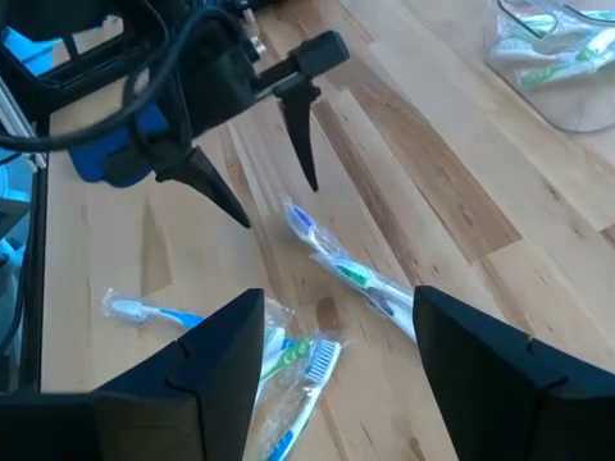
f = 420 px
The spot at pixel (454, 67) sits 0.404 meters from the camera.
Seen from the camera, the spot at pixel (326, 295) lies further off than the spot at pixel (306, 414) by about 0.045 meters.
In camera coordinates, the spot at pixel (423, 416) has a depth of 0.257 meters.
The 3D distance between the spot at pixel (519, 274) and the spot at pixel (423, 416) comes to 0.117 meters.
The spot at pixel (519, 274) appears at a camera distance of 0.285 meters.
